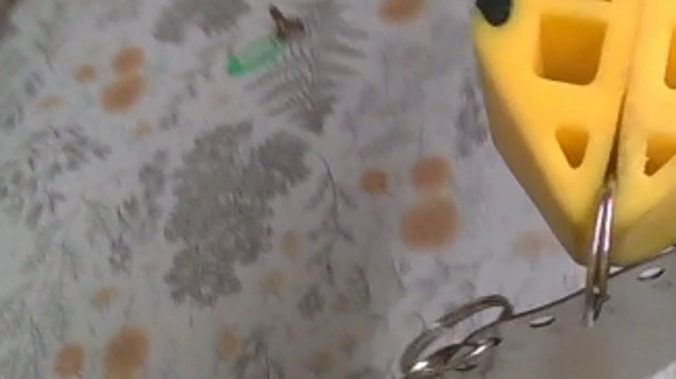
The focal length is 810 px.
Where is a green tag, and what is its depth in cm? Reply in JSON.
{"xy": [262, 52], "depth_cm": 65.3}
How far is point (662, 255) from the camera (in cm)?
12.2
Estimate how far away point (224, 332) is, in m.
0.491
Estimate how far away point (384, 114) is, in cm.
57.9
